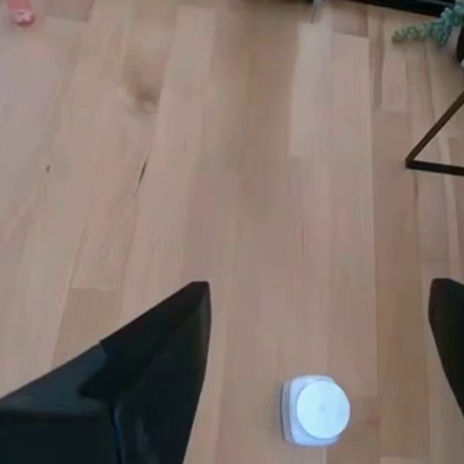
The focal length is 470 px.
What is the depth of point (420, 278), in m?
0.469
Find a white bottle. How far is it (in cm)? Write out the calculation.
Pixel: (317, 408)
Edge pixels: (315, 375), (315, 445)
Apparent span = 445 − 375 = 70 px
Actual span ≈ 4.7 cm
Distance = focal length × actual span / apparent span = 470 × 4.7 / 70 = 31.6 cm
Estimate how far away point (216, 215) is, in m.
0.462
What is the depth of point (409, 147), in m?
0.532
